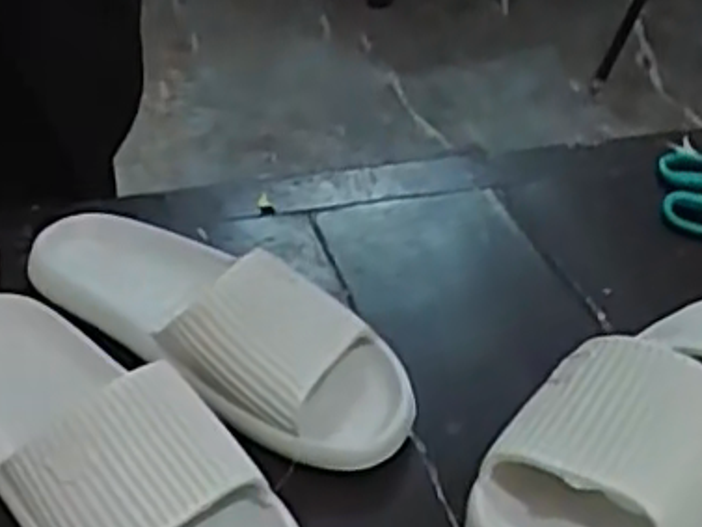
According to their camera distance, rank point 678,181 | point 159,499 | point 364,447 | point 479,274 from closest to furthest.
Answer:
point 159,499 < point 364,447 < point 479,274 < point 678,181

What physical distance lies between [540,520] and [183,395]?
0.597 feet

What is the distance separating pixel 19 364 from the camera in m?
0.592

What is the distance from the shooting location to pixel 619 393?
523 millimetres

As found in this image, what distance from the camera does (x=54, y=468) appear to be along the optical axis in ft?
1.658

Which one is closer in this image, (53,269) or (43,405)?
(43,405)

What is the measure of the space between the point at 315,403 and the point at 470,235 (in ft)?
0.781

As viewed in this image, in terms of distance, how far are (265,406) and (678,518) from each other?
0.700 ft

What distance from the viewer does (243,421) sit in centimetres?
56.9

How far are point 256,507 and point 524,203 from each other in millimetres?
382

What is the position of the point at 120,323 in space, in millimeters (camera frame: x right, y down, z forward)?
(-137, 35, 616)

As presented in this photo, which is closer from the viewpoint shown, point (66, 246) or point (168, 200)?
point (66, 246)

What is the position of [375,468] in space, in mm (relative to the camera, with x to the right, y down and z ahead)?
(13, 112, 580)

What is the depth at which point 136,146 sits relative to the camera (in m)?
2.919

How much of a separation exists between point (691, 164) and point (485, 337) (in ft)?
0.802

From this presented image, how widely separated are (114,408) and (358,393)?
5.86 inches

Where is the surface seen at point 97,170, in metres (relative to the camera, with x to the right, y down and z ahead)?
(-0.274, -0.101, 1.122)

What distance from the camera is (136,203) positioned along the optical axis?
747 mm

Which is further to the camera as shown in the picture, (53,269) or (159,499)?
(53,269)

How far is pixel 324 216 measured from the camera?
773 mm

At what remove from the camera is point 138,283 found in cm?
65.0

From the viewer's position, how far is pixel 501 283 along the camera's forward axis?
751 mm

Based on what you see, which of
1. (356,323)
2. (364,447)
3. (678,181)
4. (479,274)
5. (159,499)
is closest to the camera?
(159,499)
